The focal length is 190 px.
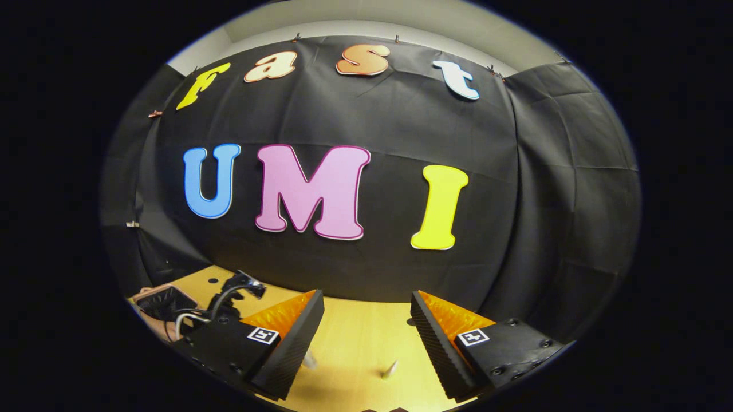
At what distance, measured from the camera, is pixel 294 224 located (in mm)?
539

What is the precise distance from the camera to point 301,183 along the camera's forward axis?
0.516 meters

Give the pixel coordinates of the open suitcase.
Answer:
(162, 301)

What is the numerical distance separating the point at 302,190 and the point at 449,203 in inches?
18.25

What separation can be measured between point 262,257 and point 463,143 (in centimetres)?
85.5

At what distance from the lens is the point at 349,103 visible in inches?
19.26

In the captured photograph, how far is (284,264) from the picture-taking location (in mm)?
588

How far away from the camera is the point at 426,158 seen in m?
0.528

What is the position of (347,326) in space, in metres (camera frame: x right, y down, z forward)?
(-0.066, 0.433, 0.490)

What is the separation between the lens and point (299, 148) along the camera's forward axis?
50.1 cm

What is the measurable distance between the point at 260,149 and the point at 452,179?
63.2 centimetres

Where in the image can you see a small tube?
(390,369)

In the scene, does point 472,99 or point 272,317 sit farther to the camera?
point 472,99

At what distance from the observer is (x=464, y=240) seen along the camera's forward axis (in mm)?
582

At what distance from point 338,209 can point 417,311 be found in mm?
450

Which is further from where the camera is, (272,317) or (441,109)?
(441,109)

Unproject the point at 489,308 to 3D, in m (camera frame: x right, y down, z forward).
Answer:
(0.568, 0.515, 0.596)

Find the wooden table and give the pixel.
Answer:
(355, 349)

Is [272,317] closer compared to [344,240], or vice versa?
[272,317]

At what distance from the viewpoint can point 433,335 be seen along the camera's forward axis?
0.074 m
